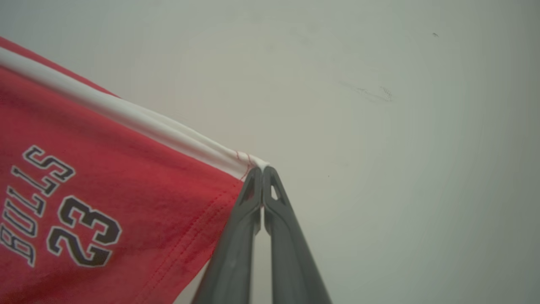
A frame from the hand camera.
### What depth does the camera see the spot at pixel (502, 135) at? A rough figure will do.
about 18 centimeters

